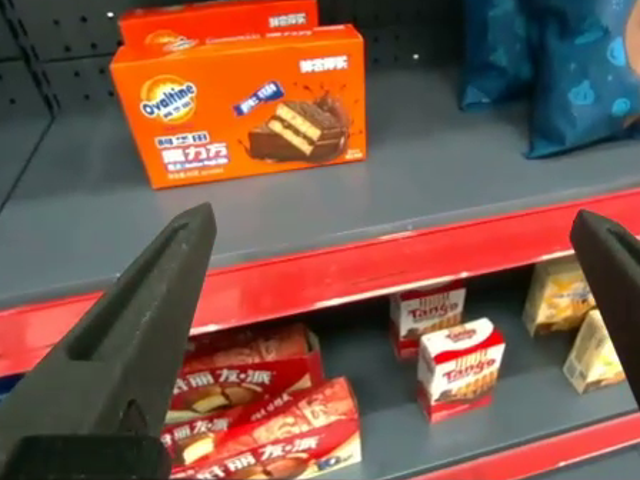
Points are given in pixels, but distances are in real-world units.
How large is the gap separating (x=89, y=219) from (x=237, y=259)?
13.0cm

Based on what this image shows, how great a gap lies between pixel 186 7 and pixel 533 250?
1.217 ft

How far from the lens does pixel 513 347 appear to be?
0.70 m

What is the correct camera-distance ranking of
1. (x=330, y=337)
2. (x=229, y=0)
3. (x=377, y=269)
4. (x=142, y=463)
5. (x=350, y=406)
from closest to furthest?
(x=142, y=463) → (x=377, y=269) → (x=229, y=0) → (x=350, y=406) → (x=330, y=337)

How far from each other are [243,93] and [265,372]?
0.39m

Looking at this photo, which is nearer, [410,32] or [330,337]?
[410,32]

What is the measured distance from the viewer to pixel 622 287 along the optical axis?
9.5cm

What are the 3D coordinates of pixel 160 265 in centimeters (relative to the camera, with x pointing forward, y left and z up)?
(10.4, 3.4, -0.5)

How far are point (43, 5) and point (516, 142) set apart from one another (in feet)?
1.49

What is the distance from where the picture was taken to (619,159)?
360 millimetres

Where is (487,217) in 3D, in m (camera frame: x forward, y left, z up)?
(0.332, -0.123, 0.016)

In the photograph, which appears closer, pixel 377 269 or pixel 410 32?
pixel 377 269

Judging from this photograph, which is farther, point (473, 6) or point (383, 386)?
point (383, 386)

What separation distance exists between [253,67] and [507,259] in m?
0.24

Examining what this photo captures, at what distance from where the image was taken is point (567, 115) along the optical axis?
353 millimetres

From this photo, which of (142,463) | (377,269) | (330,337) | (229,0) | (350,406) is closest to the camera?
(142,463)

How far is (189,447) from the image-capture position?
1.755ft

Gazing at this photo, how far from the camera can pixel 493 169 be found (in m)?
0.37

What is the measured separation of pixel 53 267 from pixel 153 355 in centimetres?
27.4

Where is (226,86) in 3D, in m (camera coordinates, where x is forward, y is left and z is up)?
(0.348, 0.067, 0.112)

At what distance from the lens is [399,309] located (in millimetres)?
662

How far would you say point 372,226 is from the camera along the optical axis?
32.9 cm

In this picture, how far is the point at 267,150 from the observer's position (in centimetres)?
38.6
